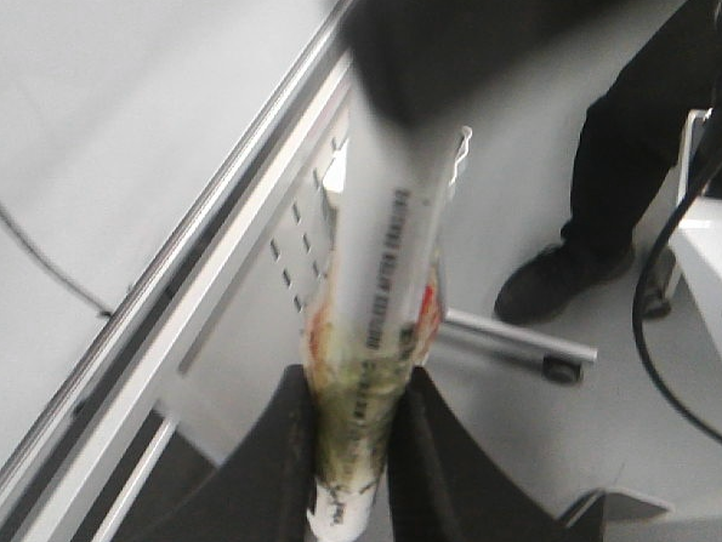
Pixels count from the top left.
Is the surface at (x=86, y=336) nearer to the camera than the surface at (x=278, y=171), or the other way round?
The surface at (x=86, y=336).
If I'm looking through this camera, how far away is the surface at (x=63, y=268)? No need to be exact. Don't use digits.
Twenty-nine centimetres.
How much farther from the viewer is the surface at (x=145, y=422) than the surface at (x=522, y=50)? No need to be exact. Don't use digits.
Thirty centimetres.
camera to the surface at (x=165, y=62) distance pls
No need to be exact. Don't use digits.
Thirty-two centimetres.
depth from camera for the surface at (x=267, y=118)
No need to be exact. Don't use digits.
Forty-one centimetres.
